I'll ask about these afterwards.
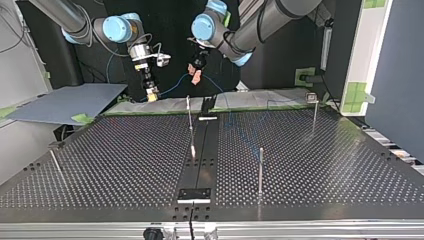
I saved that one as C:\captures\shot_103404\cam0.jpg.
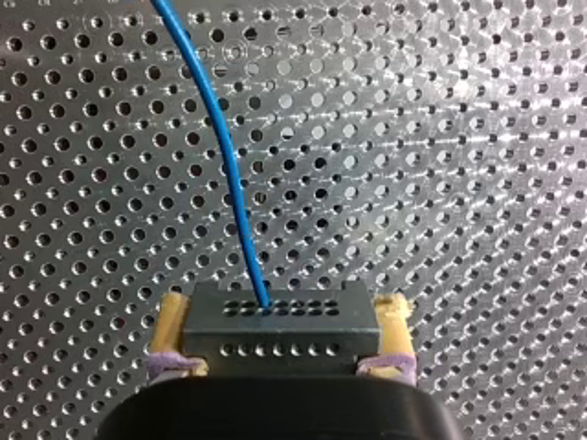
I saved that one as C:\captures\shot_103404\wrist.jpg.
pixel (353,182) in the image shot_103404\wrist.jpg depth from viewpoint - 13.9 inches
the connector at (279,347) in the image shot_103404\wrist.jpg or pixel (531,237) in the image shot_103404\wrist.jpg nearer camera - the connector at (279,347) in the image shot_103404\wrist.jpg
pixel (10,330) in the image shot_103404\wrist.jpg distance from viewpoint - 14.1 inches
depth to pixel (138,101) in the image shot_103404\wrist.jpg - 13.2 inches
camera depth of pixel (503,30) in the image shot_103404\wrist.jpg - 13.4 inches
